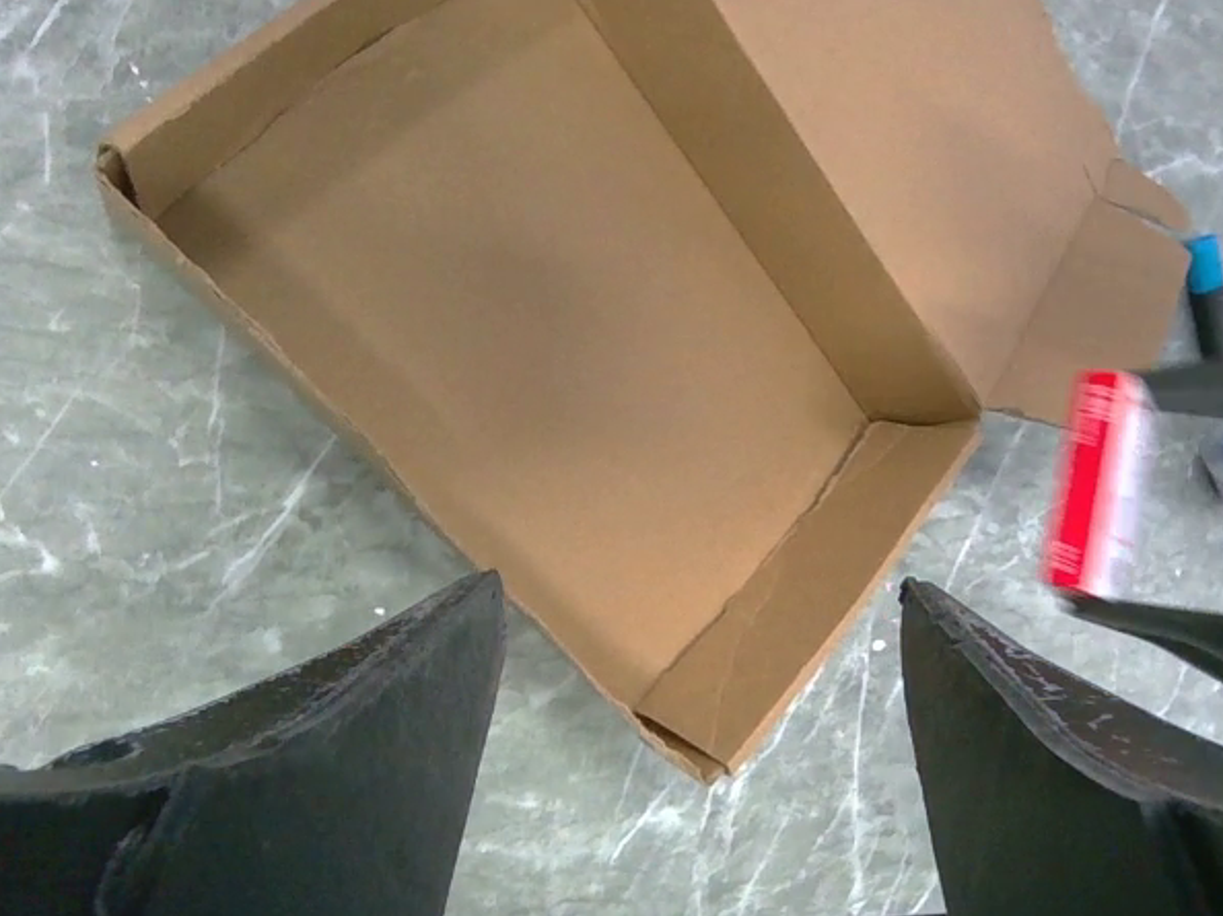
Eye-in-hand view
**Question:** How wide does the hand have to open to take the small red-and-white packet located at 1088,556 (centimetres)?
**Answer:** 2.5 centimetres

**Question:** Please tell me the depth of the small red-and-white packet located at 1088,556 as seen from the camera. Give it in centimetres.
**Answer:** 25.9 centimetres

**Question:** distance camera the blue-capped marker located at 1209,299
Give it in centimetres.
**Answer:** 57.5 centimetres

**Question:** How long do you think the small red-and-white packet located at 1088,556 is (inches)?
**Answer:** 2.7 inches

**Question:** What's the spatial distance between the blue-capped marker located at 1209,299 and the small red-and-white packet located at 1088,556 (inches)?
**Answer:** 15.9 inches

